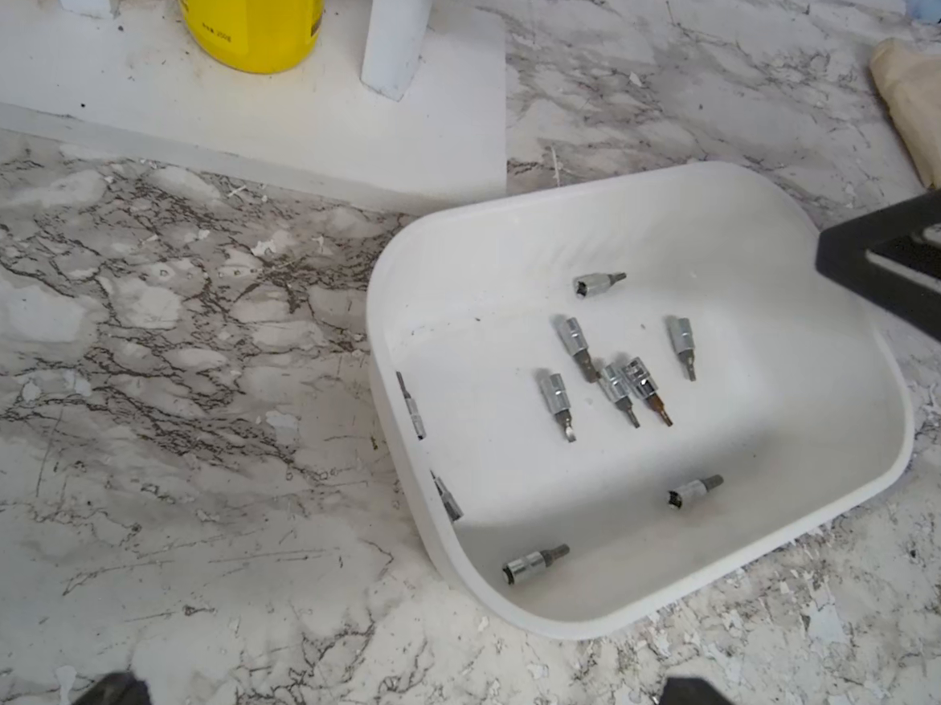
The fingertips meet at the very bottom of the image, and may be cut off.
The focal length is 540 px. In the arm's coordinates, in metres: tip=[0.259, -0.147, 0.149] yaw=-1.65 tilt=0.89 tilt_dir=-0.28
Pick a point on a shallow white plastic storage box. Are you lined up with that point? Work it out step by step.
Shallow white plastic storage box: pixel (792, 417)
Spot straight below the gripper: (318, 665)
Offset right in the picture ≈ 0.258 m
Offset up in the picture ≈ 0.118 m
Picture right, in the arm's axes = (cos(yaw), sin(yaw)) = (cos(-1.65), sin(-1.65)) = (-0.079, -0.997)
Picture up, in the arm's axes = (-sin(yaw), cos(yaw)) = (0.997, -0.079)
Move = offset right · picture right + offset up · picture up = 0.258 · (-0.079, -0.997) + 0.118 · (0.997, -0.079) = (0.097, -0.267) m
Goal = tip + move = (0.259, -0.147) + (0.097, -0.267) = (0.356, -0.414) m
Distance to move = √(0.097² + (-0.267)²) = 0.284 m
Lined up (within 0.02 m)? 0.284 ≥ 0.02, so no
